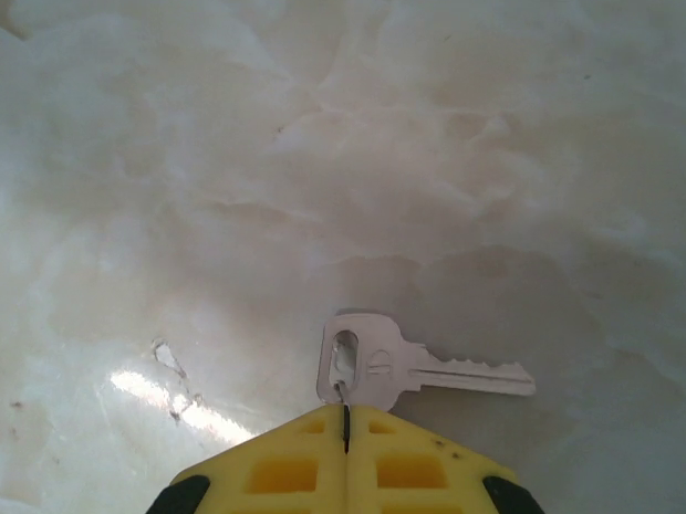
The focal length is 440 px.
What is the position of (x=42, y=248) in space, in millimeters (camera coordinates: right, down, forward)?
(-89, -3, 129)

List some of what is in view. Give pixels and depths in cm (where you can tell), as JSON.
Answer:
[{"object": "small scuff", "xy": [167, 365], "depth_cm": 12.2}, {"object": "silver key", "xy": [382, 365], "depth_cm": 10.9}, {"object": "thin dark wire", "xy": [343, 395]}]

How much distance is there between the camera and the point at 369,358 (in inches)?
4.31

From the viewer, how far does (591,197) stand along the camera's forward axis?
0.347 feet

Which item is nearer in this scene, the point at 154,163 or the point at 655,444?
the point at 655,444

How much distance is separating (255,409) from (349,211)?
5.9cm

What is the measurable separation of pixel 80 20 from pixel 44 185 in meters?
0.050

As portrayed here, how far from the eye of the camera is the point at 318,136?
0.383 ft

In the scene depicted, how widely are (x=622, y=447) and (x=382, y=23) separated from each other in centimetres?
12.2

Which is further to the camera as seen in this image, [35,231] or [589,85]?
[35,231]

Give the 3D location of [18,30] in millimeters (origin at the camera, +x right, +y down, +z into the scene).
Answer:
(-98, -68, 132)

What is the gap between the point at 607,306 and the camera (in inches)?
4.11

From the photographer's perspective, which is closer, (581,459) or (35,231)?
(581,459)

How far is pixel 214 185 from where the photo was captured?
0.121 meters

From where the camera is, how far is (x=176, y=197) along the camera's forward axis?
12.3 cm

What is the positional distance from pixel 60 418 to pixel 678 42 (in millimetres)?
193

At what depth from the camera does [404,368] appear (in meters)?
0.108

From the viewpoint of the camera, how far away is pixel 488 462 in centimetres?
6.6
